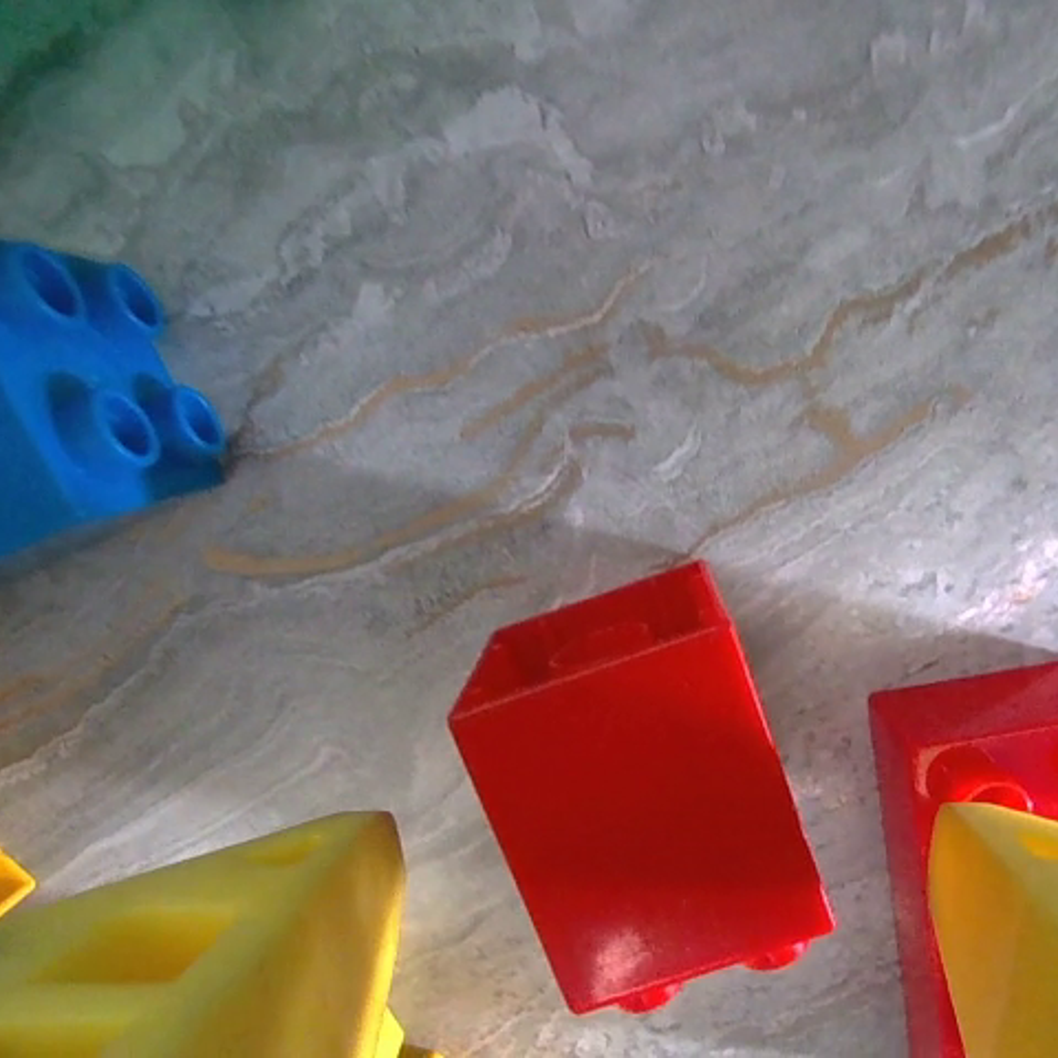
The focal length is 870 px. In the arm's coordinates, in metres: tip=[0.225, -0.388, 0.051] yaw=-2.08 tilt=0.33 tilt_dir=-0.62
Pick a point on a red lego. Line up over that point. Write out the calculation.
Red lego: at (640, 816)
Where the gripper would land: (661, 850)
Gap right in the image ≈ -0.002 m
Gap up in the image ≈ 0.004 m
Image right, in the arm's axes = (cos(yaw), sin(yaw)) = (cos(-2.08), sin(-2.08)) = (-0.487, -0.873)
Image up, in the arm's axes = (-sin(yaw), cos(yaw)) = (0.873, -0.487)
Move = gap right · image right + gap up · image up = -0.002 · (-0.487, -0.873) + 0.004 · (0.873, -0.487) = (0.004, 0.000) m
Goal = tip + move = (0.225, -0.388) + (0.004, 0.000) = (0.229, -0.388) m
Length of the move = √(0.004² + 0.000²) = 0.004 m
Lined up before moving (within 0.02 m)? 0.004 < 0.02, so yes
